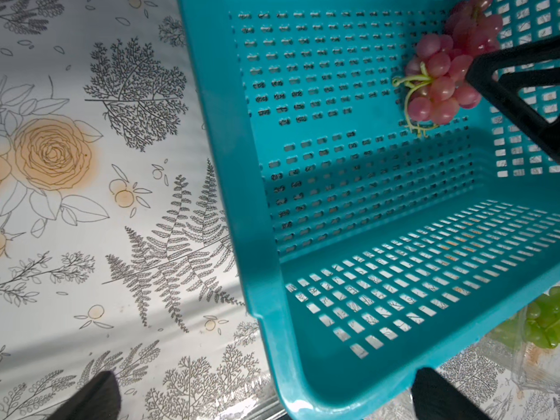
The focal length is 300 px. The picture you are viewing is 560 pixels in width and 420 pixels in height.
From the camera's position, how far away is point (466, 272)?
209 millimetres

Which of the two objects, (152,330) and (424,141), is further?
(424,141)

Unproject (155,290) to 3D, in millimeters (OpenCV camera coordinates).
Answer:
(-82, 50, 195)

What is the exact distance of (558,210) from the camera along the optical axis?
0.27 m

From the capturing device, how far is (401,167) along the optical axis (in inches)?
11.35

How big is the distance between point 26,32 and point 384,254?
263 millimetres

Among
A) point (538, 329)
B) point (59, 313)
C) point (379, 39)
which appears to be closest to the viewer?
point (59, 313)

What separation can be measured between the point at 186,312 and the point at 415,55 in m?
0.28

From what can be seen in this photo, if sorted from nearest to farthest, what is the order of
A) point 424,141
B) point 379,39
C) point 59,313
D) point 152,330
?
point 59,313 < point 152,330 < point 379,39 < point 424,141

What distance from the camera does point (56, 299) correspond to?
17.0 cm

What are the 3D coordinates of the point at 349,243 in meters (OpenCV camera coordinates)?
(0.057, 0.026, 0.254)

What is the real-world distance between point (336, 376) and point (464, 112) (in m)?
0.29

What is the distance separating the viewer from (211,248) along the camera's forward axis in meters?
0.21

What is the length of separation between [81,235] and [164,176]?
0.06m

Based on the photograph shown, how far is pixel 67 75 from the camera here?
0.17m

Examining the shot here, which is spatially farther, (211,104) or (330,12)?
(330,12)

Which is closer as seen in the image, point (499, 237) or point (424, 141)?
point (499, 237)

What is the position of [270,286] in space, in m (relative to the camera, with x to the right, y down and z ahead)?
(-0.004, 0.027, 0.116)

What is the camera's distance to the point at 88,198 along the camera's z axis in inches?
6.91

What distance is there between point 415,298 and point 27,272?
226 mm

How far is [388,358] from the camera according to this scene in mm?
152

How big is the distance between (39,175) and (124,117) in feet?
0.18

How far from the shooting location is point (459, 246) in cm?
23.9
